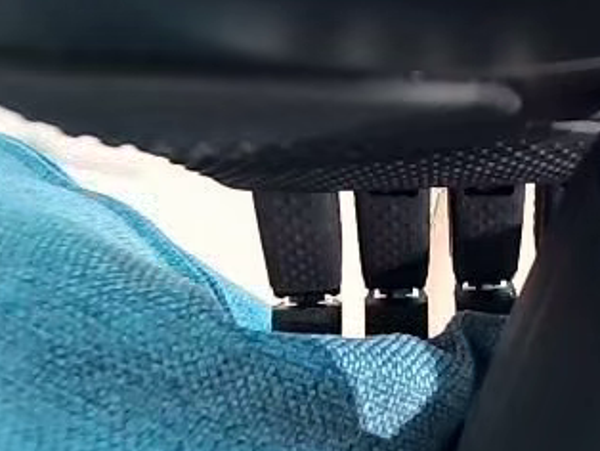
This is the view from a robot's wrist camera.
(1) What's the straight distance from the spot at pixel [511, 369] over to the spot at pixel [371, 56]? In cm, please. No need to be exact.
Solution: 4 centimeters.
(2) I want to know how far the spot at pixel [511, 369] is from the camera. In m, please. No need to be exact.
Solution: 0.07 meters.
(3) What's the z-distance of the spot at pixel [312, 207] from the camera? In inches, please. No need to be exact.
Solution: 5 inches.
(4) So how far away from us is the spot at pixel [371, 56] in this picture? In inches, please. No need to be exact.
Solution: 2 inches.
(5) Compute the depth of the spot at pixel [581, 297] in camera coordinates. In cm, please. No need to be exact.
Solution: 6 centimeters.
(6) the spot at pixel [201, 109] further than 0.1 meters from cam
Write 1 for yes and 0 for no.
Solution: 0
